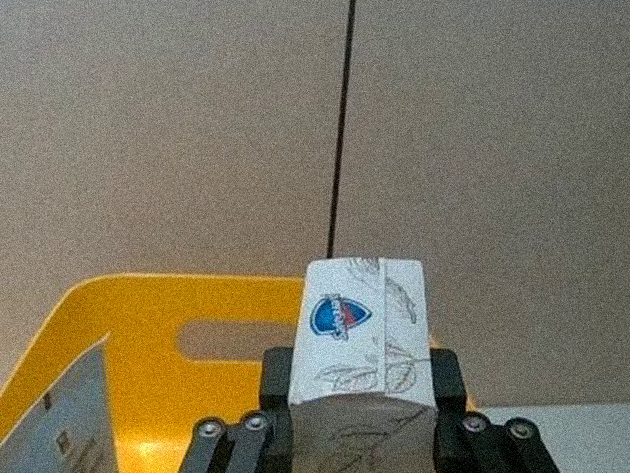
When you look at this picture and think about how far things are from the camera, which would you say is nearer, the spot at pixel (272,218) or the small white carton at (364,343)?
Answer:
The small white carton at (364,343)
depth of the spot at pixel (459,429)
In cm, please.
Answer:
Approximately 14.9 cm
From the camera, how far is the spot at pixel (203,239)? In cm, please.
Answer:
Approximately 42.7 cm
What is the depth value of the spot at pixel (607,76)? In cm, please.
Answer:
Approximately 42.8 cm
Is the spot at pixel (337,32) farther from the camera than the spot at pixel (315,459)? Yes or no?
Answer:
Yes
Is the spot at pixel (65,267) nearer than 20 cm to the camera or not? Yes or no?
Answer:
No
